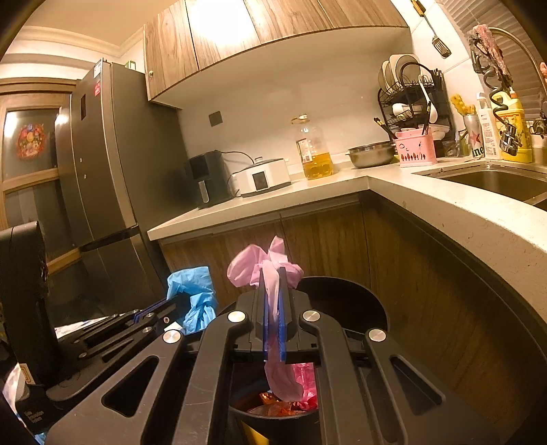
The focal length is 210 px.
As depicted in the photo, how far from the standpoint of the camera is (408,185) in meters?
0.343

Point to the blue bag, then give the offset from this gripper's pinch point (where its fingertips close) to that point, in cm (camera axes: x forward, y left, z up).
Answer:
[194, 291], offset (4.4, 7.0, -2.3)

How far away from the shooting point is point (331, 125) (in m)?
1.131

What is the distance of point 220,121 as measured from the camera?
4.082ft

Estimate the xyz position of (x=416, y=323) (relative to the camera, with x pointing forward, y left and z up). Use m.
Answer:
(0.390, -0.357, -0.247)

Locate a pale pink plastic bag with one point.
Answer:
(253, 267)

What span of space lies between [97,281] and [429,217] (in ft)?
5.156

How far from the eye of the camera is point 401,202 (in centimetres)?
37.1

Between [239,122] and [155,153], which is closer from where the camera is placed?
[155,153]

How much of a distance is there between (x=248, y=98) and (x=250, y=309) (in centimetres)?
137.4

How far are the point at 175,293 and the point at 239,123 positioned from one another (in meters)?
1.278

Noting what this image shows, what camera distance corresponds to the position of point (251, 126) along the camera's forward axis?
1218mm

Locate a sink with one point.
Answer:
(495, 181)

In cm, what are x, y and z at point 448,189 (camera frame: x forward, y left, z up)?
(25.1, -28.6, 5.7)

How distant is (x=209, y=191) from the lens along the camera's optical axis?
110.0 cm

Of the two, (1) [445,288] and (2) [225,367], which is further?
(1) [445,288]

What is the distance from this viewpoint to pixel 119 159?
0.757m

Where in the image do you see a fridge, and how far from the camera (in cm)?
(102, 170), 71.8 cm

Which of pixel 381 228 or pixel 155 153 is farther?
pixel 155 153

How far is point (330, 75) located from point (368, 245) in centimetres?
104.1

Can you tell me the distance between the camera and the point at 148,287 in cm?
84.6

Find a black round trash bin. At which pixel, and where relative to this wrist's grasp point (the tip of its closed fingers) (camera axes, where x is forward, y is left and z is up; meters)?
(355, 301), offset (0.125, -0.111, -0.067)
